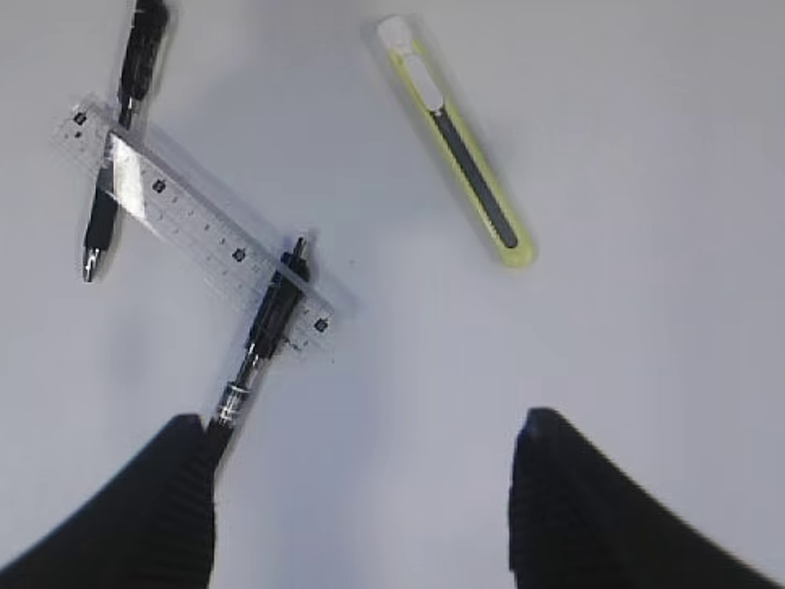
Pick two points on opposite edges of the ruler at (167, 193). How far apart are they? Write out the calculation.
True size ≈ 16.2 cm
Edge pixels: (71, 110), (331, 335)
Size in the image = √((331 − 71)² + (335 − 110)²) = 344 px
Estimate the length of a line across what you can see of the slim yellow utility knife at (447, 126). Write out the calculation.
True size ≈ 12.8 cm
Edge pixels: (386, 18), (525, 264)
Size in the image = √((525 − 386)² + (264 − 18)²) = 283 px
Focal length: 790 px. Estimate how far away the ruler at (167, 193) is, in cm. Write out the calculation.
Distance from the camera = focal length × true size / size in the image = 790 × 16.2 / 344 = 37.2 cm
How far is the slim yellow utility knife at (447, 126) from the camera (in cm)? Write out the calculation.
Distance from the camera = focal length × true size / size in the image = 790 × 12.8 / 283 = 35.7 cm
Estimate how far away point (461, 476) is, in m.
0.361
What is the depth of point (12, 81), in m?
0.391
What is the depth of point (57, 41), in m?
0.390
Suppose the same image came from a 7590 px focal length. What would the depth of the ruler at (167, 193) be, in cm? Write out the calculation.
Distance from the camera = focal length × true size / size in the image = 7590 × 16.2 / 344 = 357.4 cm
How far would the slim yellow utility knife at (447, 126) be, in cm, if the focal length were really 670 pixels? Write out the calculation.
Distance from the camera = focal length × true size / size in the image = 670 × 12.8 / 283 = 30.3 cm
